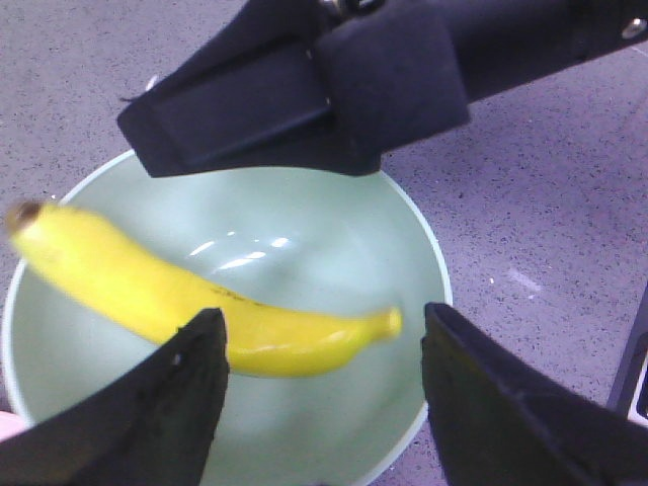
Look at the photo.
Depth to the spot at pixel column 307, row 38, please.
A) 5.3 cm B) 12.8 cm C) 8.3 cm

B

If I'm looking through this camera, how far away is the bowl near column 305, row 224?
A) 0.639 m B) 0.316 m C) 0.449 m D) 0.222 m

B

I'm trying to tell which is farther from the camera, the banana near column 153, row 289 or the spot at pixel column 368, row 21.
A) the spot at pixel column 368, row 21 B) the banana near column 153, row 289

B

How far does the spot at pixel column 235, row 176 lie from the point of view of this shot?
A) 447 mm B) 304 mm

B

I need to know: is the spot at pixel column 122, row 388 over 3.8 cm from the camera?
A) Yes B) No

A

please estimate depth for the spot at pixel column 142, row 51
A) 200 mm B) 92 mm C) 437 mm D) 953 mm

C

